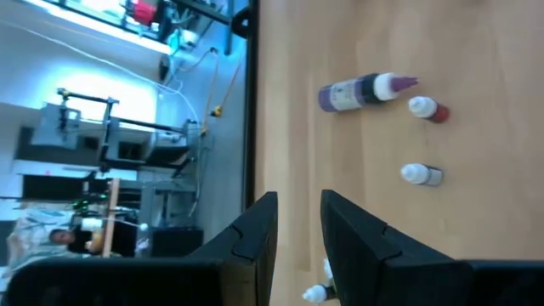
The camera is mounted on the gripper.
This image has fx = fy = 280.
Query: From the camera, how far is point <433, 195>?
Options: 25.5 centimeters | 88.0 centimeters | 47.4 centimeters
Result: 25.5 centimeters
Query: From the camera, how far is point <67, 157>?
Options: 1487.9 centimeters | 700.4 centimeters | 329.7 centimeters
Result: 329.7 centimeters
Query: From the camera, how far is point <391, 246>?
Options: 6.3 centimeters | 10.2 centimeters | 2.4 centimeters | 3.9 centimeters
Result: 6.3 centimeters
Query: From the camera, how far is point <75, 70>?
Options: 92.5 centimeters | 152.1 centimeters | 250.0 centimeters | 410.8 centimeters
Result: 410.8 centimeters
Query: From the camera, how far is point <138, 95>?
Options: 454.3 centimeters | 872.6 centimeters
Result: 454.3 centimeters
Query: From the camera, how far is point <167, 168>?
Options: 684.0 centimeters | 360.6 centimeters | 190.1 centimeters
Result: 360.6 centimeters
